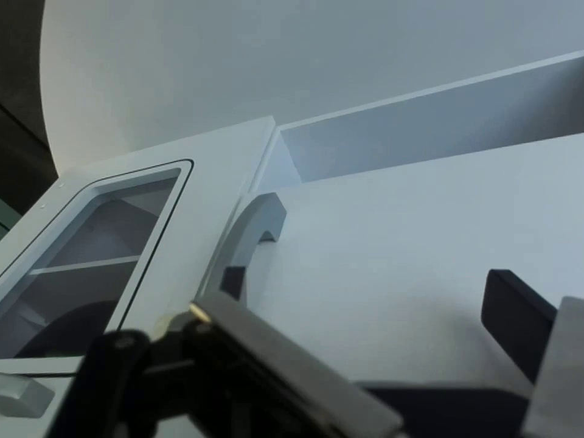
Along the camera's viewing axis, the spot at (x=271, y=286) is 23.6 centimeters out.
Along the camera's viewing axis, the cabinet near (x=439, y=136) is 36.9 centimeters out.
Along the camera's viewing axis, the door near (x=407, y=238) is 22.4 centimeters out.
